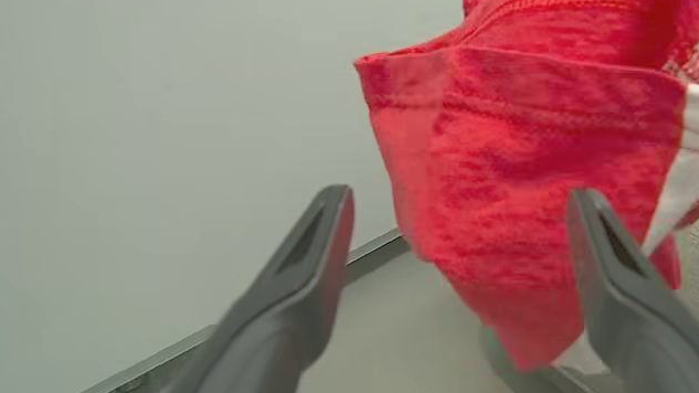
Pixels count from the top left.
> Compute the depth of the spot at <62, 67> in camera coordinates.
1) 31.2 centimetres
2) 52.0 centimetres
2)
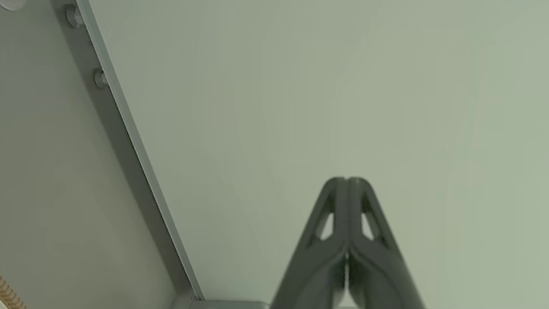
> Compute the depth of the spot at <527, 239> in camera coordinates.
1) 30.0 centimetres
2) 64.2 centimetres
2)
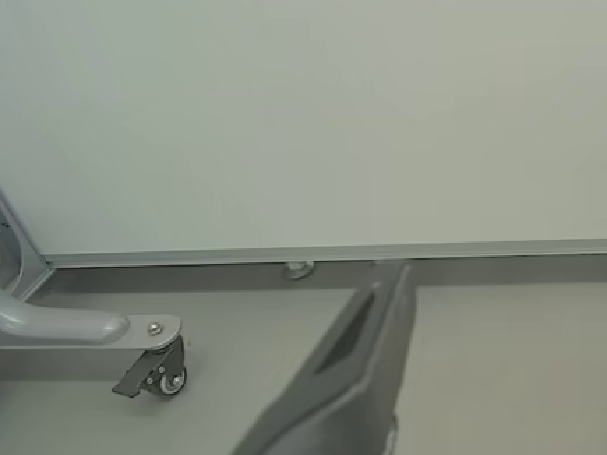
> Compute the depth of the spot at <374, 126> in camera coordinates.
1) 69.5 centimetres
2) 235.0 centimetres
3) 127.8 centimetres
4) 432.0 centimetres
1)
